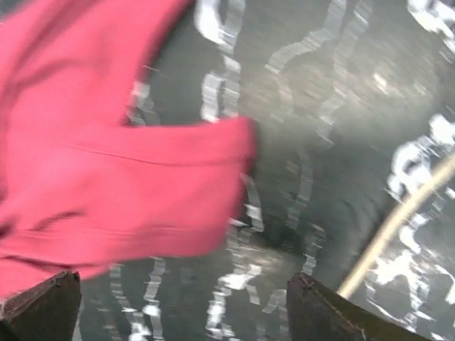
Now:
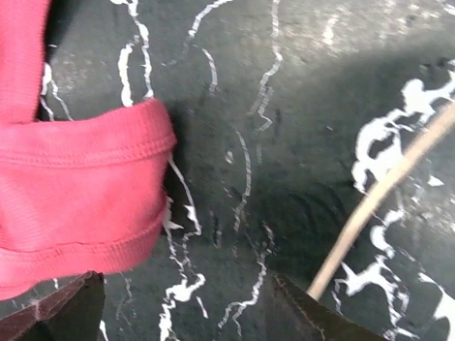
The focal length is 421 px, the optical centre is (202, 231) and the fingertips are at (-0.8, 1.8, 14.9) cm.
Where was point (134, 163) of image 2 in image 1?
[226, 164]
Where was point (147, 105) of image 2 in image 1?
[241, 119]
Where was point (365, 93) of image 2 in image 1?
[403, 125]
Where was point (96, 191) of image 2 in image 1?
[189, 184]
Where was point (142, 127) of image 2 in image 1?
[237, 136]
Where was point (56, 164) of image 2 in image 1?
[158, 160]
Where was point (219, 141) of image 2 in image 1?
[287, 155]
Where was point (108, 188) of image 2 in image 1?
[201, 183]
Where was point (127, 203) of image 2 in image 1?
[212, 196]
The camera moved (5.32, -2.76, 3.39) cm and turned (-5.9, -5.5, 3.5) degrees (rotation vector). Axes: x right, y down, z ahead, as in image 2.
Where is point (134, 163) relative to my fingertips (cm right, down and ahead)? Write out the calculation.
In image 1: (226, 164)
Lens distortion: small
With the camera's turn undone = (226, 164) rotated by (5.9, 5.5, -3.5) degrees = (262, 115)
Parallax in x = 262 − 134 = 128 px
Pixels from centre = 262 − 202 = 60 px
Depth = (focal length × move right − pixels from centre × move ahead) / parallax = (421 × 5.32 − 60 × 3.39) / 128 = (2239.72 − 203.4) / 128 = 2036.32 / 128 = 15.9 cm
Right of the camera = (x − centre x) × depth / focal length = (134 − 202) × 15.9 / 421 = -2.6 cm
Down from the camera = (y − centre y) × depth / focal length = (163 − 231) × 15.9 / 421 = -2.6 cm
From the fingertips = (right, down, depth) − fingertips = (-2.6, -2.6, 15.9) − (-0.8, 1.8, 14.9) = (-1.8, -4.4, 1.0) cm
Between the fingers? no
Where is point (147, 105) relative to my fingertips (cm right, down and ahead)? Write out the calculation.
In image 1: (241, 119)
Lens distortion: small
With the camera's turn undone = (241, 119) rotated by (5.9, 5.5, -3.5) degrees = (276, 66)
Parallax in x = 276 − 147 = 129 px
Pixels from centre = 276 − 202 = 74 px
Depth = (focal length × move right − pixels from centre × move ahead) / parallax = (421 × 5.32 − 74 × 3.39) / 129 = (2239.72 − 250.86) / 129 = 1988.86 / 129 = 15.4 cm
Right of the camera = (x − centre x) × depth / focal length = (147 − 202) × 15.4 / 421 = -2.0 cm
Down from the camera = (y − centre y) × depth / focal length = (105 − 231) × 15.4 / 421 = -4.6 cm
From the fingertips = (right, down, depth) − fingertips = (-2.0, -4.6, 15.4) − (-0.8, 1.8, 14.9) = (-1.2, -6.4, 0.5) cm
Between the fingers? no
